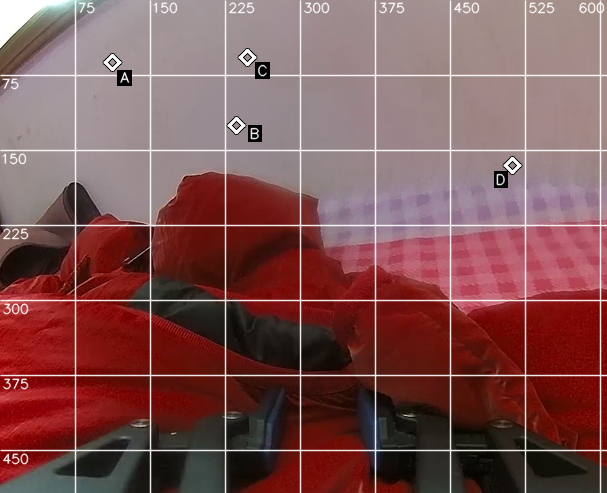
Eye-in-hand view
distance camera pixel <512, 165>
31.6 centimetres.
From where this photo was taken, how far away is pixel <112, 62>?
43.2 centimetres.
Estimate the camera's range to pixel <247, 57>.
37.1 centimetres.
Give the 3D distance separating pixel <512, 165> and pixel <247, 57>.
26.1 centimetres.
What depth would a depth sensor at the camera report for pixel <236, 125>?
40.7 centimetres.
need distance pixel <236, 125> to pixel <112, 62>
19.8 centimetres.
